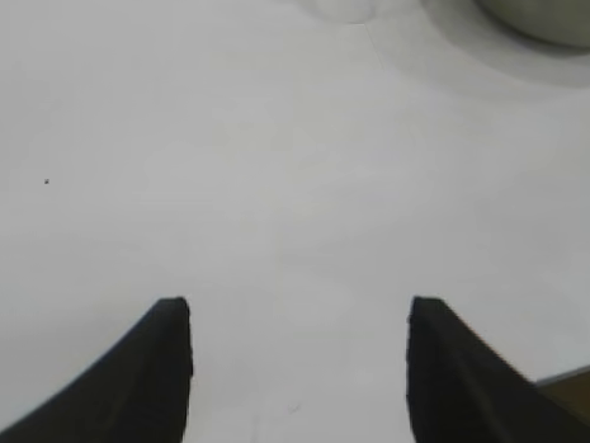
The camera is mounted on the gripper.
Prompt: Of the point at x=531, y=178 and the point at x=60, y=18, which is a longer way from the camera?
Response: the point at x=60, y=18

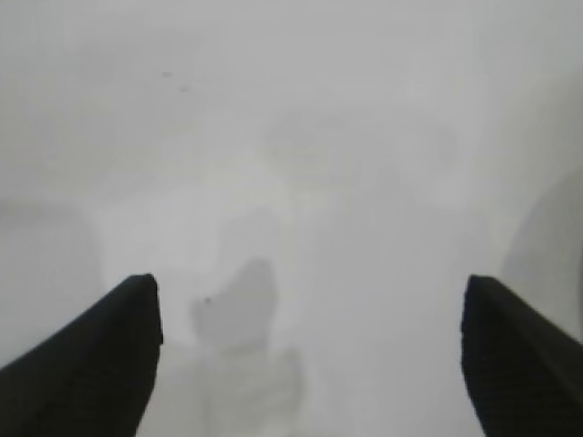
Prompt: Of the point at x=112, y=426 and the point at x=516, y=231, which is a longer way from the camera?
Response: the point at x=516, y=231

